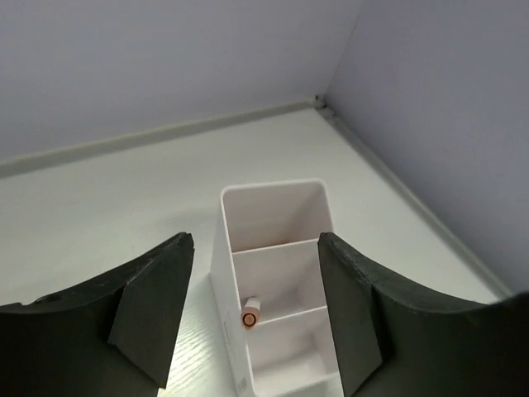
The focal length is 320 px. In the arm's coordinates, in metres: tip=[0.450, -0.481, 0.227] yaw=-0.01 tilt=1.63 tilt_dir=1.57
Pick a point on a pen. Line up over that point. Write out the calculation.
Pen: at (250, 315)
Spot straight below the gripper: (207, 366)
Error right in the image ≈ 0.021 m
Error up in the image ≈ 0.009 m
Image right, in the arm's axes = (cos(yaw), sin(yaw)) = (cos(-0.01), sin(-0.01)) = (1.000, -0.010)
Image up, in the arm's axes = (-sin(yaw), cos(yaw)) = (0.010, 1.000)
Move = error right · image right + error up · image up = 0.021 · (1.000, -0.010) + 0.009 · (0.010, 1.000) = (0.021, 0.009) m
New position = tip + move = (0.450, -0.481) + (0.021, 0.009) = (0.471, -0.472) m
Length of the move = √(0.021² + 0.009²) = 0.023 m
Already lined up (within 0.02 m)? 0.023 ≥ 0.02, so no
